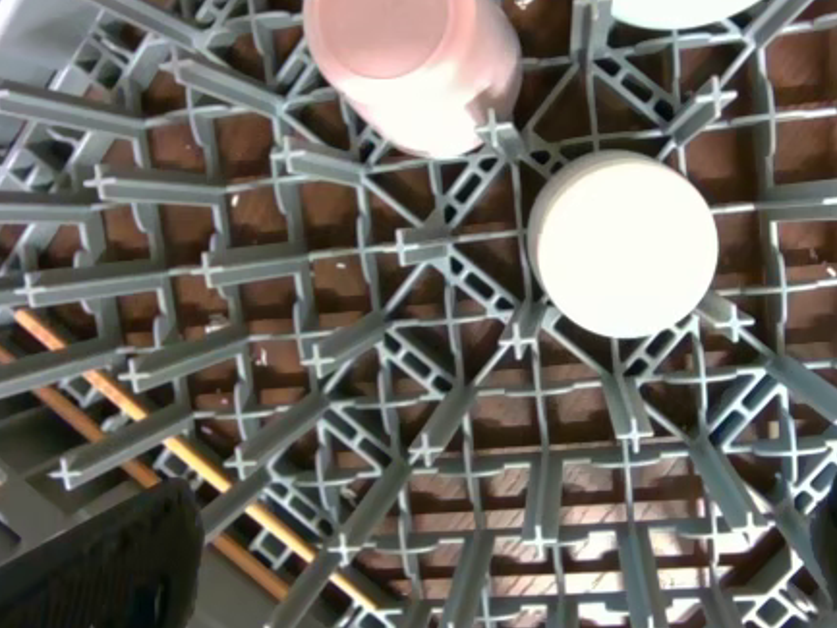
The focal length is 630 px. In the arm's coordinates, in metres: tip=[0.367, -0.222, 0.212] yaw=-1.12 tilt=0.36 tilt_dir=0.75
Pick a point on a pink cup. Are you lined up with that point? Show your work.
Pink cup: pixel (412, 39)
Spot straight below the gripper: (549, 337)
Error right in the picture: about -0.039 m
Error up in the picture: about 0.107 m
Picture right, in the arm's axes = (cos(yaw), sin(yaw)) = (cos(-1.12), sin(-1.12)) = (0.436, -0.900)
Picture up, in the arm's axes = (-sin(yaw), cos(yaw)) = (0.900, 0.436)
Move = error right * picture right + error up * picture up = -0.039 * (0.436, -0.900) + 0.107 * (0.900, 0.436) = (0.079, 0.082) m
Target = tip + move = (0.367, -0.222) + (0.079, 0.082) = (0.446, -0.140) m
Length of the move = sqrt(0.079^2 + 0.082^2) = 0.114 m
Lined up (within 0.02 m)? 0.114 >= 0.02, so no
